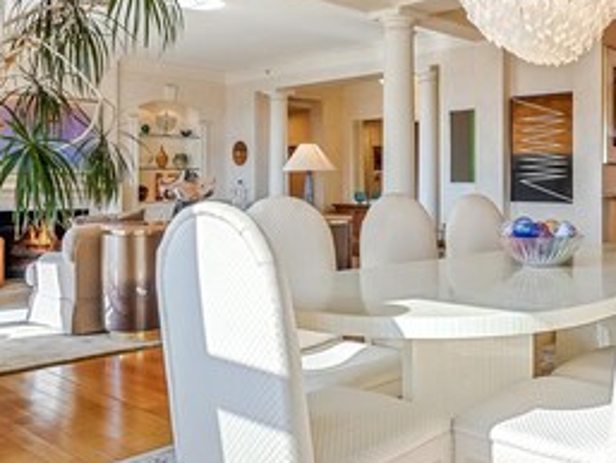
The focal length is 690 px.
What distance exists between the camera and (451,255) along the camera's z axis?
3088 millimetres

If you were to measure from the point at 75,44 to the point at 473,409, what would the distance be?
2.12 m

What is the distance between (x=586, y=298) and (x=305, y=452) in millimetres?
825

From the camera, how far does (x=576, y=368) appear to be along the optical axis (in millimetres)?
2079

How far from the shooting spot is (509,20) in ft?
8.40

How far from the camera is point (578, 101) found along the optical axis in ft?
17.4

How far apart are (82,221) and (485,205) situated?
3057mm

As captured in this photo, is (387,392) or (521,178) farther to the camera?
(521,178)

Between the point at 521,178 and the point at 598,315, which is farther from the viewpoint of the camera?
the point at 521,178

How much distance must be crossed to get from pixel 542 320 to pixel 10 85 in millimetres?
2243

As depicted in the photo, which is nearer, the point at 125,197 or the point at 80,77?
the point at 80,77

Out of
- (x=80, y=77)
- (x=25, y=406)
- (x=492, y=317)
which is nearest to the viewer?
(x=492, y=317)

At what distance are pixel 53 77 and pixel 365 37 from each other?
4.86 metres

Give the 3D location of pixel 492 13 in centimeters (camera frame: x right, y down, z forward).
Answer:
(72, -86, 259)

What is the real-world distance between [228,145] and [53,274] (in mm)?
4967

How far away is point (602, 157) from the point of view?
17.0ft

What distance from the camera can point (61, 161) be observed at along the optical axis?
107 inches

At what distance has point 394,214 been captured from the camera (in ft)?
10.2

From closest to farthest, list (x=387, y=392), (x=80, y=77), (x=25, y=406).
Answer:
(x=387, y=392)
(x=80, y=77)
(x=25, y=406)

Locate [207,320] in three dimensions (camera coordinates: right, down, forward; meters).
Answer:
(-0.19, 0.18, 1.58)

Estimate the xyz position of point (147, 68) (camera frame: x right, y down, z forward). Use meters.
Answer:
(-1.92, -2.09, 9.31)

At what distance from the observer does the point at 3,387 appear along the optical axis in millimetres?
4058

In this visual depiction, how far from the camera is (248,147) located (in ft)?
32.7
